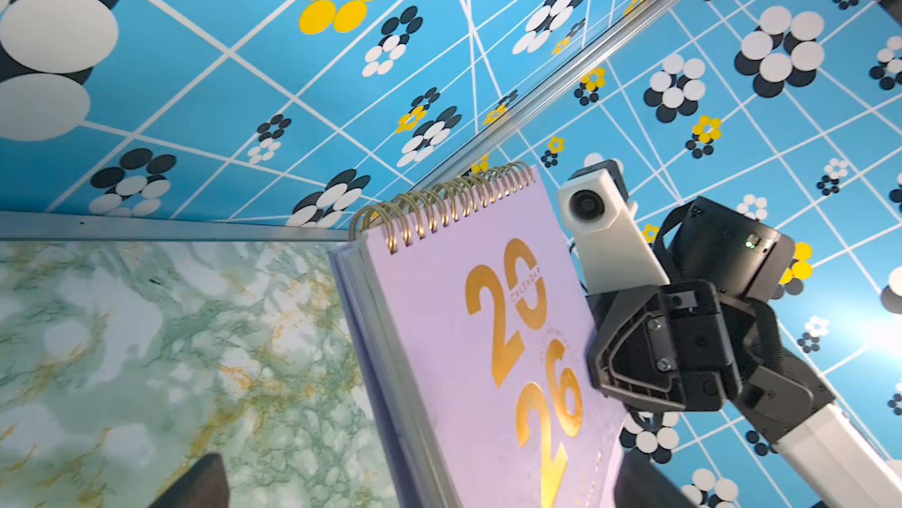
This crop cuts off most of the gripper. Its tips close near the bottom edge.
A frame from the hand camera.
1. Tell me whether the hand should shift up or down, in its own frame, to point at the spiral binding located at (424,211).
Up
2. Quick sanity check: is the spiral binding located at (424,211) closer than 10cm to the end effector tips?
Yes
